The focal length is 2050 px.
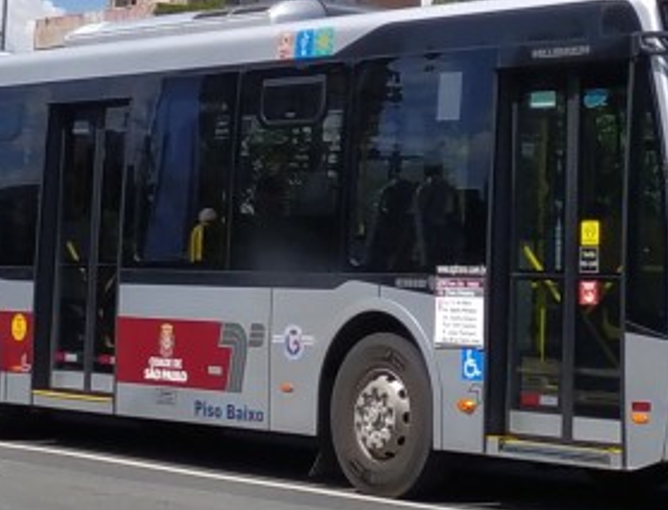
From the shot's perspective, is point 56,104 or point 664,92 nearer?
point 664,92

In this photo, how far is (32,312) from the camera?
55.6ft

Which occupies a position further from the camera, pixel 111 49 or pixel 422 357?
pixel 111 49

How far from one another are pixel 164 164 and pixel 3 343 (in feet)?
8.21

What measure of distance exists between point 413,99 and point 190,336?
2778 millimetres

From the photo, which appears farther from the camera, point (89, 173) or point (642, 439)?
point (89, 173)

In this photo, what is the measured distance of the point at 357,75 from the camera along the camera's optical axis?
562 inches

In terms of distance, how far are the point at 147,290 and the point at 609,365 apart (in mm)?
4605

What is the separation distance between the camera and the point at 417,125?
13796 millimetres

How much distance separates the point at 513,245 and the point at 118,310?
164 inches

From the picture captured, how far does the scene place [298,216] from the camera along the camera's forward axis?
14592 mm

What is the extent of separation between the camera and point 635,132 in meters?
12.3

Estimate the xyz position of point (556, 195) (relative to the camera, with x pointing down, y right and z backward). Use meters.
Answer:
(-0.38, 1.39, -12.89)

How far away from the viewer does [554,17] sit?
12.9 metres

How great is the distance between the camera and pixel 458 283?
43.7 ft

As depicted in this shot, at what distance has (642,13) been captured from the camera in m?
12.4

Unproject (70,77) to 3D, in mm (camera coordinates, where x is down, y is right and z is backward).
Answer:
(-1469, -2188, -16929)

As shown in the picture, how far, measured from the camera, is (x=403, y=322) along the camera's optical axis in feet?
45.0

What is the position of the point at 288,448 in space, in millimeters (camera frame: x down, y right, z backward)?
(1674, -396, -17877)

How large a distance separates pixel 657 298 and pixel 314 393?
3.10 meters

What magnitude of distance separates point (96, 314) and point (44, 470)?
1.80 m
